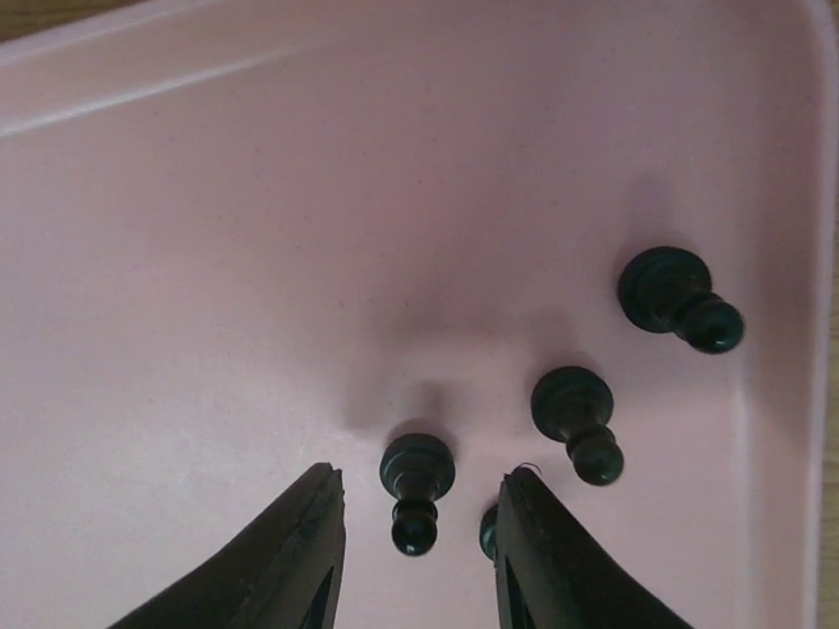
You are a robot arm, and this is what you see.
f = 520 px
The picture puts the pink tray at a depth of nine centimetres.
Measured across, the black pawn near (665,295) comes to two centimetres.
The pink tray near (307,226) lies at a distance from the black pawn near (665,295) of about six centimetres.
